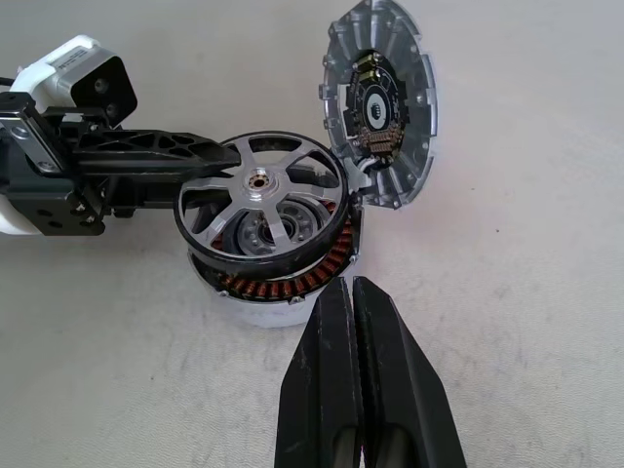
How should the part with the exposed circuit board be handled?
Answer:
Gently, by its outer rim
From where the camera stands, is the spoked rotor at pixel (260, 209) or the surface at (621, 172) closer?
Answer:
spoked rotor at pixel (260, 209)
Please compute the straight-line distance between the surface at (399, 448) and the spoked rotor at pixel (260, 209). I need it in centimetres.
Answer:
11.7
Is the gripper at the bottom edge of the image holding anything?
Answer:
No, its jaws look closed and empty
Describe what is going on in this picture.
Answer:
Two black grippers are near an opened motor on a pale surface, with its spoked rotor tilted over copper windings and its finned cover standing open.
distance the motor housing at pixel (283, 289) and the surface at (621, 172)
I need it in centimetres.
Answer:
23.1
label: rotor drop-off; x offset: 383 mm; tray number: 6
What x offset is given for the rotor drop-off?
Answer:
383 mm
